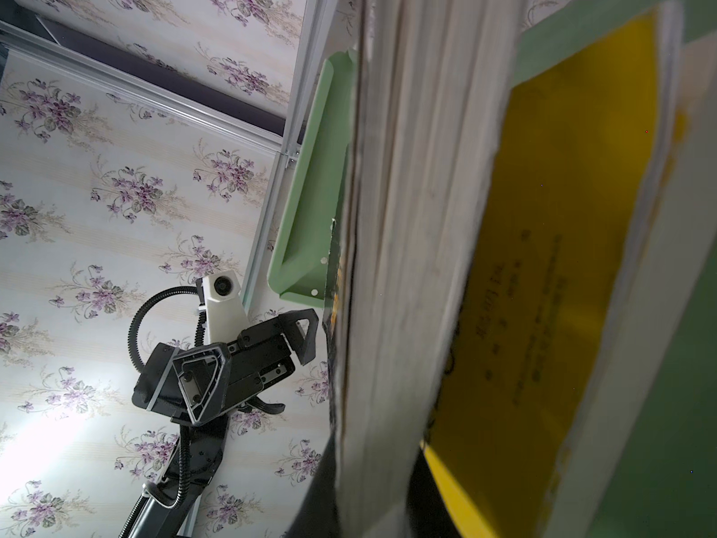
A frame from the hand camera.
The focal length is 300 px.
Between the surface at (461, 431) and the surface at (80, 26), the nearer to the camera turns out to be the surface at (461, 431).
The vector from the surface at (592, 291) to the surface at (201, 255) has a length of 828 millimetres.
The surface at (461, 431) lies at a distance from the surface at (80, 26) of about 971 millimetres.
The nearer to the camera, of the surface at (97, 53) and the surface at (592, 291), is the surface at (592, 291).
